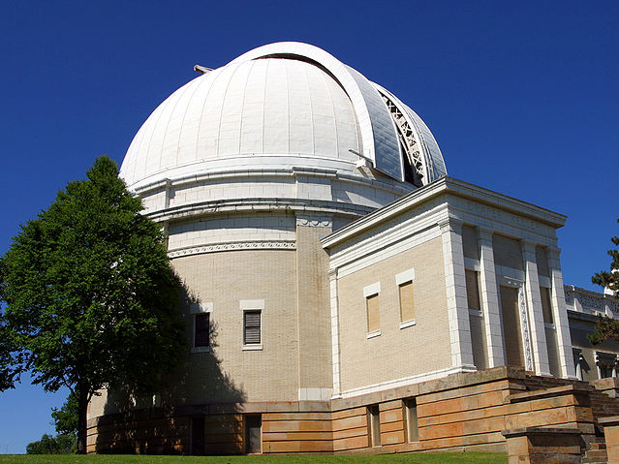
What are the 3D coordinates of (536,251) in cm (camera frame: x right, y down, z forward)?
(852, 73, 2727)

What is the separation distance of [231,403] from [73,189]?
10.4 metres

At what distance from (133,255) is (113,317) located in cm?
247

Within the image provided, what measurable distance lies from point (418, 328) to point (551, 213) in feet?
24.5

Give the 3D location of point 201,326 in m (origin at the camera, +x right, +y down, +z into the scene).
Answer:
(-4.37, 3.83, 29.81)

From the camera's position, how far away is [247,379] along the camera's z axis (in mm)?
28464

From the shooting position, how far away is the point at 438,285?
24373 mm

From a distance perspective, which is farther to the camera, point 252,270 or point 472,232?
point 252,270

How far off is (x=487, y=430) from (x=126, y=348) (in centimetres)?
1279

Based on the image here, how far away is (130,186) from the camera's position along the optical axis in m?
36.4

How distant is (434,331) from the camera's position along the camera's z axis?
2416cm

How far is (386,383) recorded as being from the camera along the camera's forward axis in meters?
25.9

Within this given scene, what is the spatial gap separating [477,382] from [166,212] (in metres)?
15.5

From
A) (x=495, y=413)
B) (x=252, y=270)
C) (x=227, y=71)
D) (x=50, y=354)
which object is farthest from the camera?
(x=227, y=71)

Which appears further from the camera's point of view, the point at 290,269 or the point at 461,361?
the point at 290,269

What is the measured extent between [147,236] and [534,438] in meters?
16.9

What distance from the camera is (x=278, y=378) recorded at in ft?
93.2

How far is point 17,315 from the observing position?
2589 cm

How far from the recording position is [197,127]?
35.1 meters

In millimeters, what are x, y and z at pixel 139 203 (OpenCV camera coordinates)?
(-6756, -1120, 29631)

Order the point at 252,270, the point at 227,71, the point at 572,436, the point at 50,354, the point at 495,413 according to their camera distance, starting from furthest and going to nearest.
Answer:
the point at 227,71 > the point at 252,270 > the point at 50,354 > the point at 495,413 > the point at 572,436

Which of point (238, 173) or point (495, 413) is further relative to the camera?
point (238, 173)

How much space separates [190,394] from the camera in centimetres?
2904
